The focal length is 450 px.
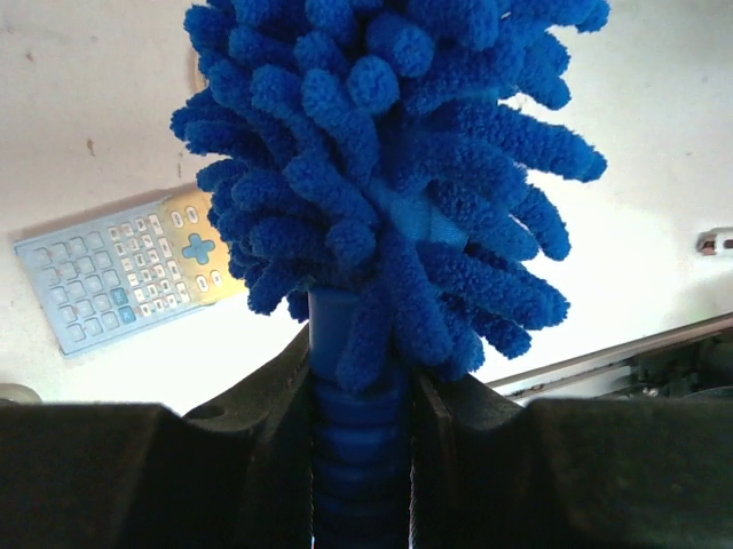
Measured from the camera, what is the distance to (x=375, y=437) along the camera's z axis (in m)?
0.094

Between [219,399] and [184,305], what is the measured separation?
0.244 m

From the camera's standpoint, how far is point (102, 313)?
291mm

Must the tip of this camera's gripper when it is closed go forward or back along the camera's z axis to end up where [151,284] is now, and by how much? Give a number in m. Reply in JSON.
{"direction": "forward", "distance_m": 0.148}

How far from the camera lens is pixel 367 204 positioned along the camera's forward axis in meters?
0.087

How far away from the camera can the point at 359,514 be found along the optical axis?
0.314 ft

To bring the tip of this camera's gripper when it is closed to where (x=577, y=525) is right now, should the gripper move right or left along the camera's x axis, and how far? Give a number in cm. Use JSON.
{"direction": "right", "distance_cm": 1.8}

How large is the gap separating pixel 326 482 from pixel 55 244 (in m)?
0.269

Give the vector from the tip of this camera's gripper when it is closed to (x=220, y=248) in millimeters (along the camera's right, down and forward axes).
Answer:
(-99, -35, 161)

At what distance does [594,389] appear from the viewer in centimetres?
44.2

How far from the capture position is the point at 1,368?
0.950 ft

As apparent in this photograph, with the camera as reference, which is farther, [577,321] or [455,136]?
[577,321]

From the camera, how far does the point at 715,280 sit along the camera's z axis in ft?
1.581

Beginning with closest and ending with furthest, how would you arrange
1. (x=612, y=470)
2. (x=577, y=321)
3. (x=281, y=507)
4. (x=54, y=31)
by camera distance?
(x=612, y=470)
(x=281, y=507)
(x=54, y=31)
(x=577, y=321)

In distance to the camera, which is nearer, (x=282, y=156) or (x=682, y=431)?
(x=682, y=431)

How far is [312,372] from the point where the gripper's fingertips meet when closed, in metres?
0.049

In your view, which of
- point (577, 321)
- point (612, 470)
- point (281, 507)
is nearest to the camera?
point (612, 470)

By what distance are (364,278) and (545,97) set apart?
0.166 ft

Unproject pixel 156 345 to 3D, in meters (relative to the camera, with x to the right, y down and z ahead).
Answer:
(-0.149, 0.051, 0.317)

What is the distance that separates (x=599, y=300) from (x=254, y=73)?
1.428 feet

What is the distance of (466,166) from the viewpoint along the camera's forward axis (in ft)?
0.266

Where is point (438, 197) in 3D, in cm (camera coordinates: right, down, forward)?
(1.4, -1.5, 8.9)

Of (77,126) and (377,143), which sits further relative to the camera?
(77,126)

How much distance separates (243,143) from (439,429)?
68mm

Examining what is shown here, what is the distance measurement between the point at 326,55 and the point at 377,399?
67 millimetres

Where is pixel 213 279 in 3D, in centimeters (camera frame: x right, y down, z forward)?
(-10.6, 0.4, 31.0)

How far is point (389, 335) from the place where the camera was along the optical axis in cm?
9.1
